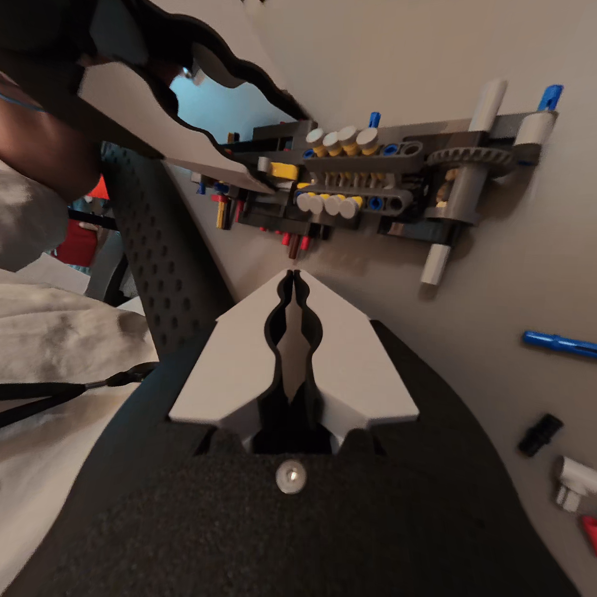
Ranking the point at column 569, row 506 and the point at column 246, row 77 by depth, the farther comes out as the point at column 246, row 77.
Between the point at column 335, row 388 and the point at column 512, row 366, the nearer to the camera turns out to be the point at column 335, row 388.
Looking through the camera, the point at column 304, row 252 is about 16 cm away.
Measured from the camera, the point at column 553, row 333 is 9 cm away.
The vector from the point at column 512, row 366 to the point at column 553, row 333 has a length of 2 cm.
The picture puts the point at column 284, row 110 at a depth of 15 cm.
